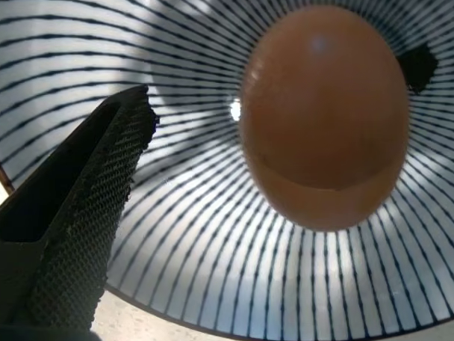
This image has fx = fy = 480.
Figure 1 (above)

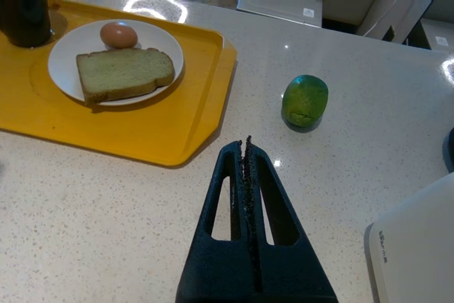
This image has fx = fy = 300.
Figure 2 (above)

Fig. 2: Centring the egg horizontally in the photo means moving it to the right.
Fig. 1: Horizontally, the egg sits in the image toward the right.
